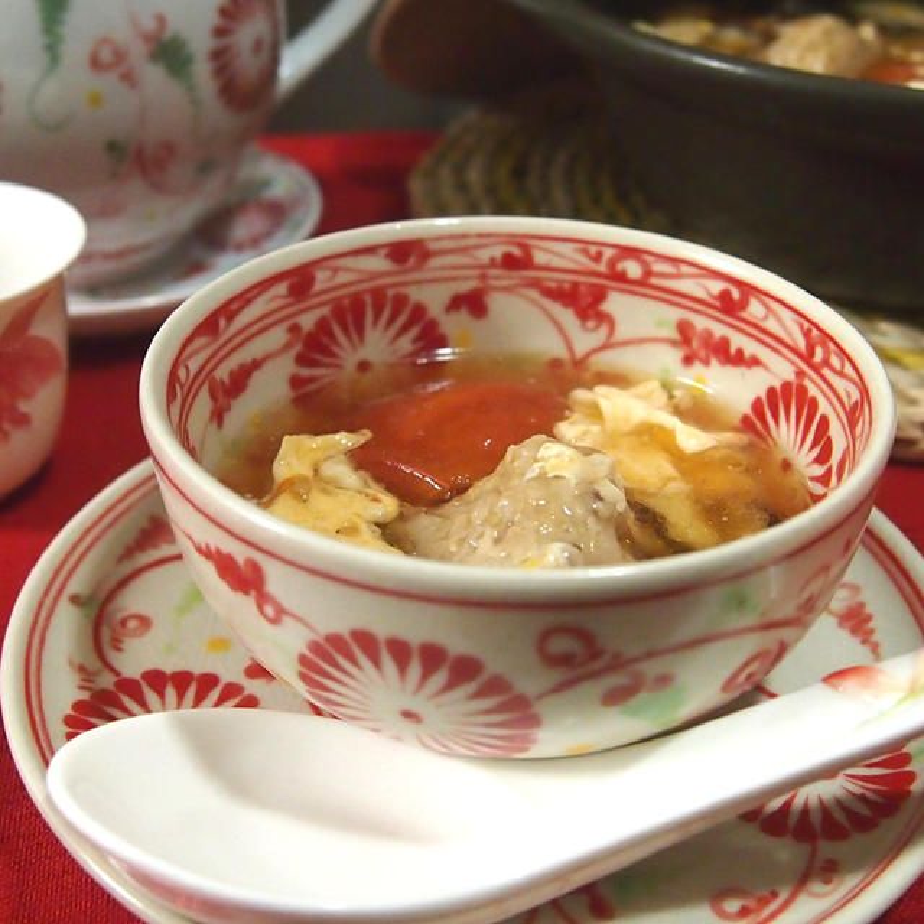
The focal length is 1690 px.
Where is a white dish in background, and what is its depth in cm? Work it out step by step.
Pixel: (210, 249)
Opposite edges: (80, 335), (314, 179)
Size in the image = sqrt((314 - 80)^2 + (335 - 179)^2) = 281 px
Real size: about 7.2 cm
Distance from the camera = focal length * real size / size in the image = 1690 * 7.2 / 281 = 43.3 cm
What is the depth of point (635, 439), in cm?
30.1
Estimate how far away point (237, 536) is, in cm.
23.5
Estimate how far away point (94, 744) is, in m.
0.250
